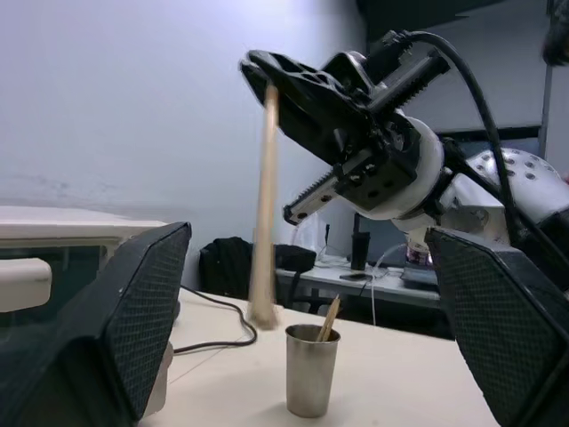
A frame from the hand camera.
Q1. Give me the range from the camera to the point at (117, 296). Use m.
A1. 0.062 m

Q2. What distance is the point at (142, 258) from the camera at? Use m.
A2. 0.072 m

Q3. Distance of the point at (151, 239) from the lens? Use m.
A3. 0.080 m

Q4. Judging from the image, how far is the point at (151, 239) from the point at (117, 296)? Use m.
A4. 0.020 m

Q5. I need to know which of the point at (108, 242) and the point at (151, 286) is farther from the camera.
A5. the point at (108, 242)

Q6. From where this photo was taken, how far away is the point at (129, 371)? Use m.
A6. 0.064 m

